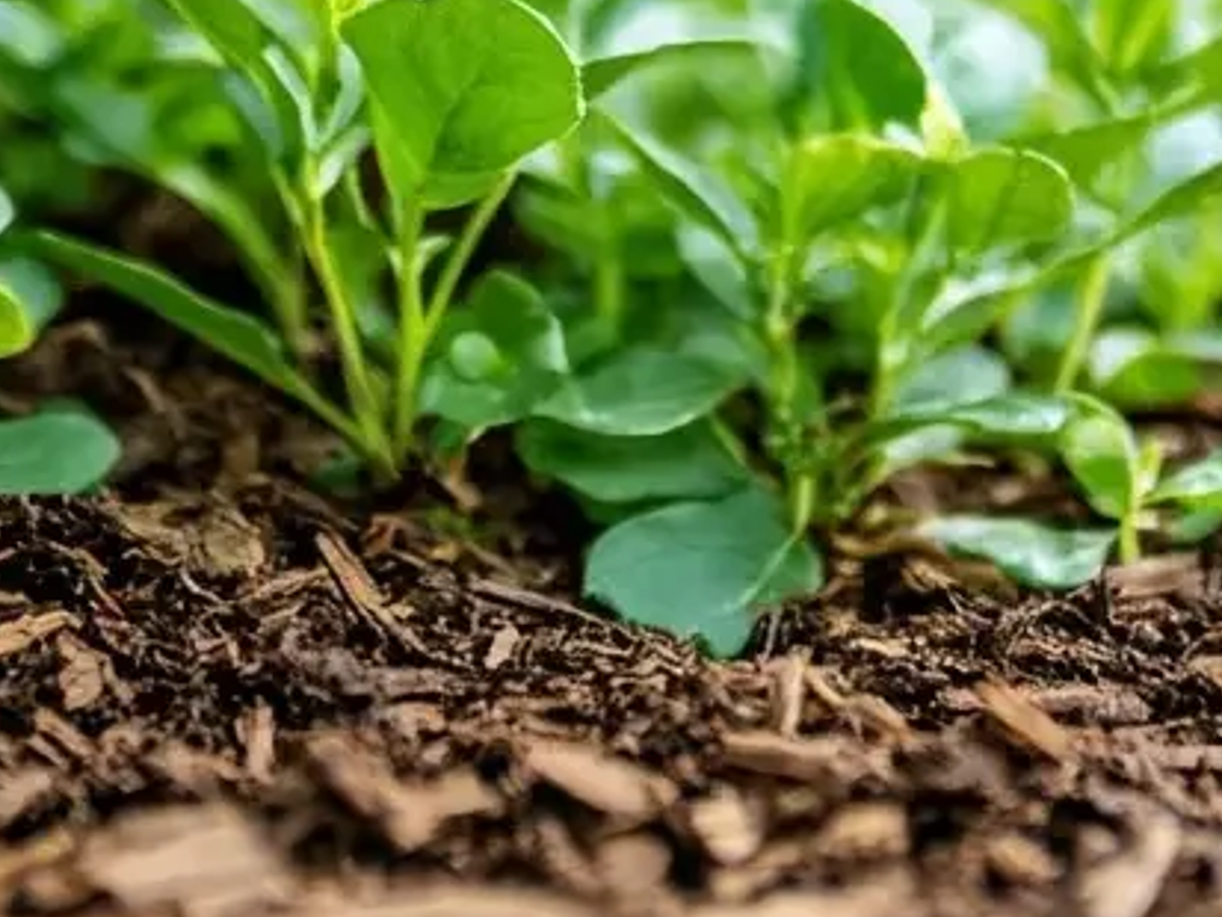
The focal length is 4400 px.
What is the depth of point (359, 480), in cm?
62.1
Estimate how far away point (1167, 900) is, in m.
0.511
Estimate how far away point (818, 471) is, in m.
0.607
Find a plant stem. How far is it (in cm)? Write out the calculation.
Position in the image: (344, 338)
Edge pixels: (303, 190), (389, 477)
Apparent span = √((389 - 303)² + (477 - 190)²) = 300 px
Actual span ≈ 4.1 cm
Depth = focal length · actual span / apparent span = 4400 · 4.1 / 300 = 60.1 cm
